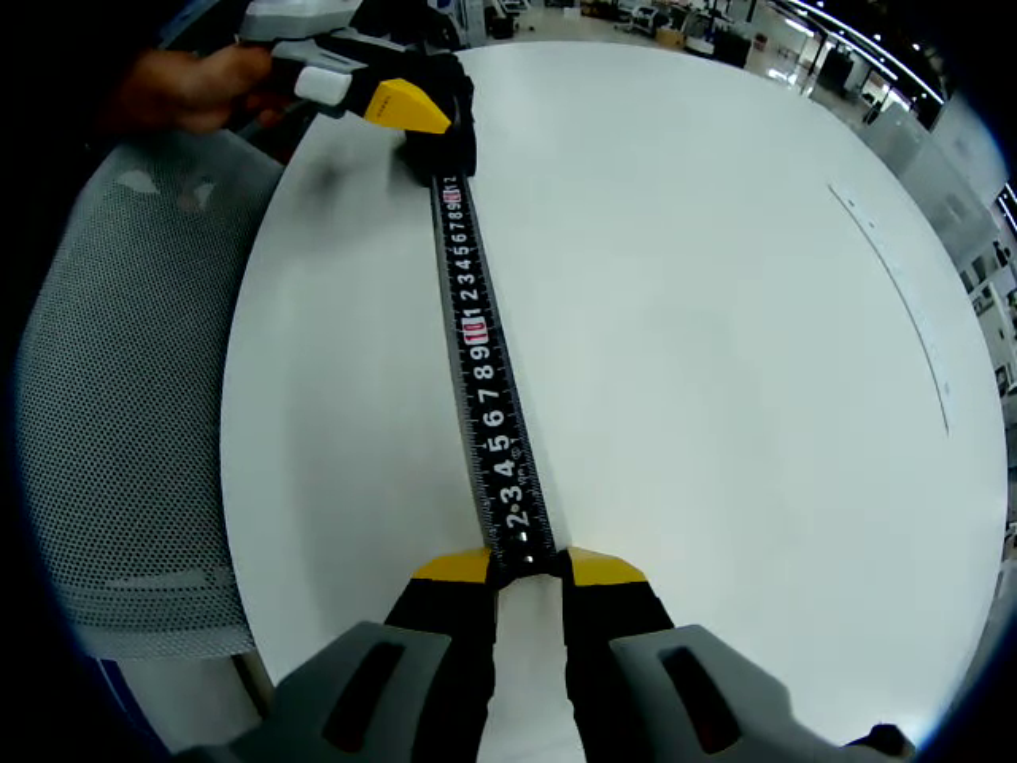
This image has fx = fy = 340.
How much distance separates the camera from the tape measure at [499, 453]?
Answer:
around 12.9 cm
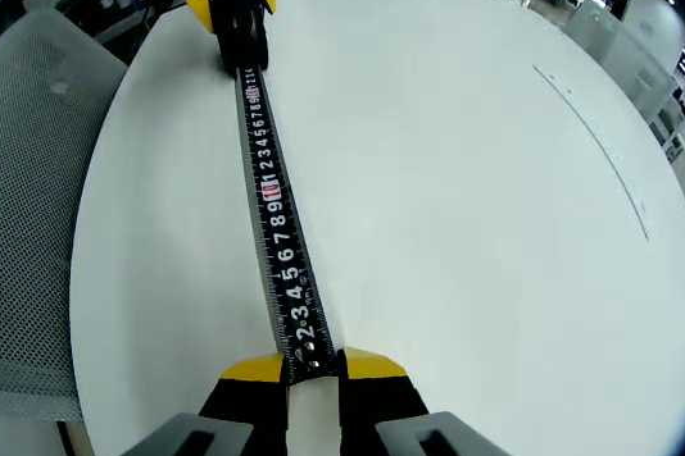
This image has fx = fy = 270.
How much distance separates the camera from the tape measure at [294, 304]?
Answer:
around 12.9 cm
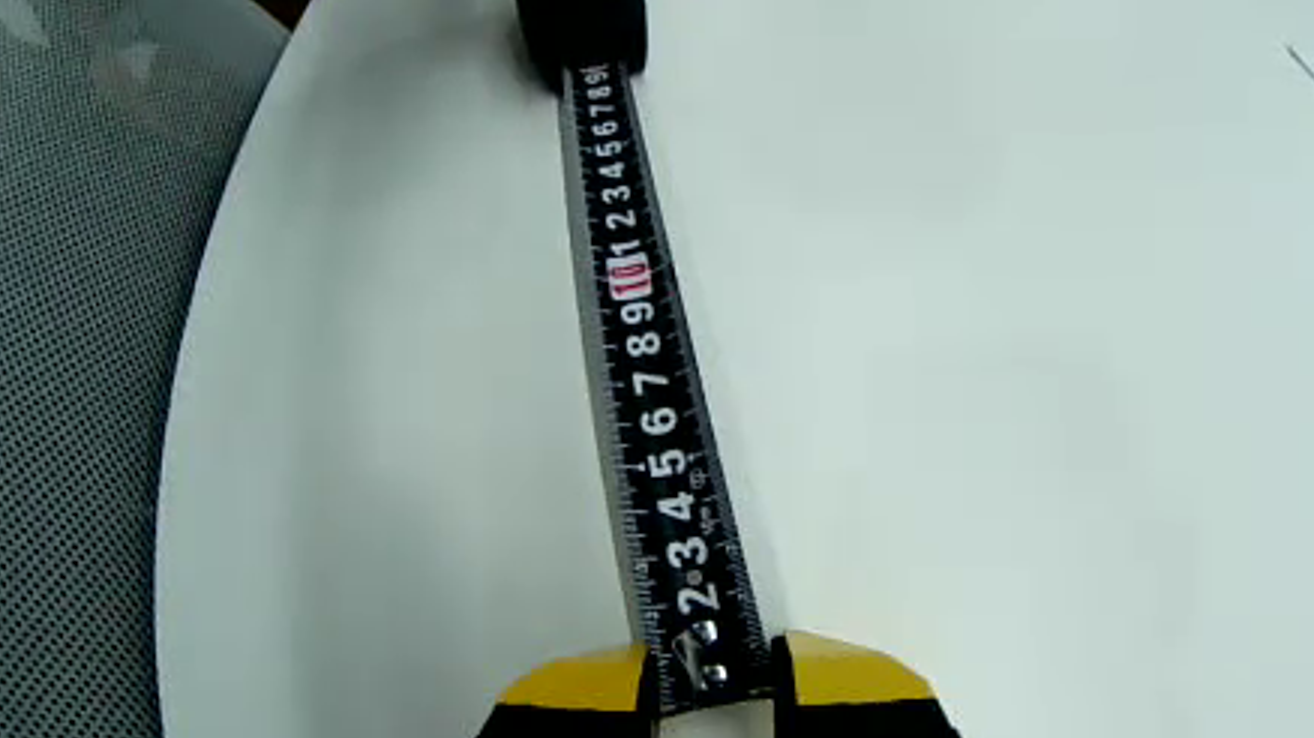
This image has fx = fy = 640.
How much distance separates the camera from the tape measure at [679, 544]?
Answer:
around 13.1 cm
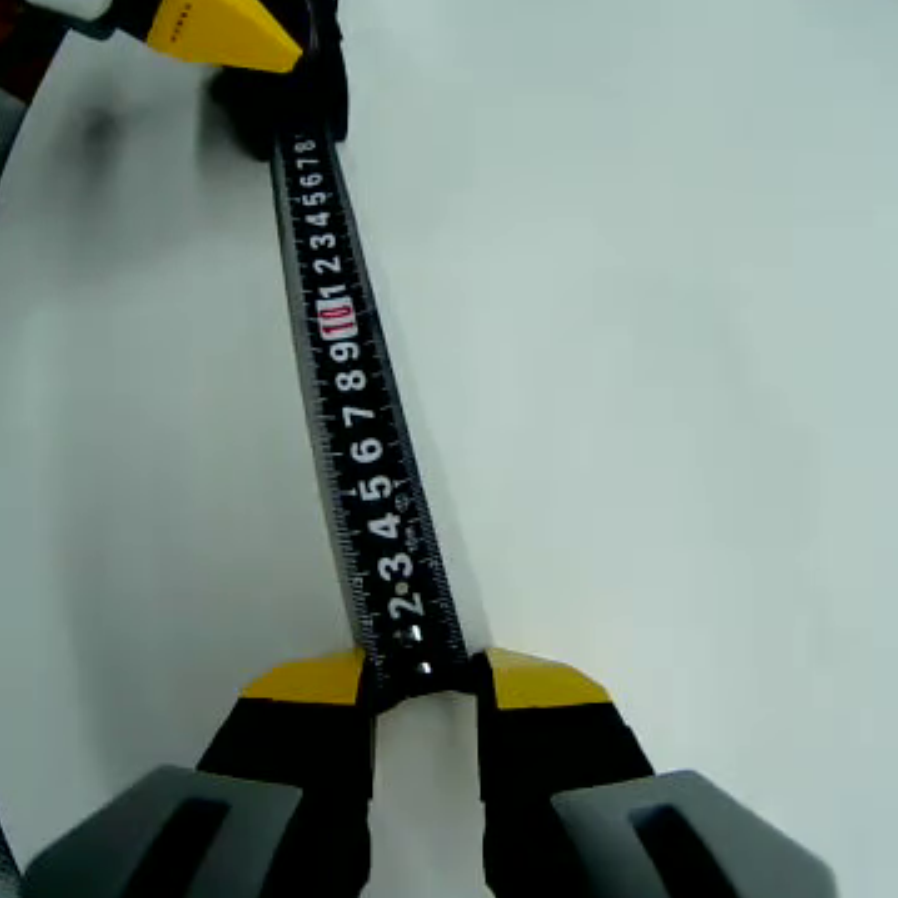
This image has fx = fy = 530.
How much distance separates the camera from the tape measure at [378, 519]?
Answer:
around 12.7 cm
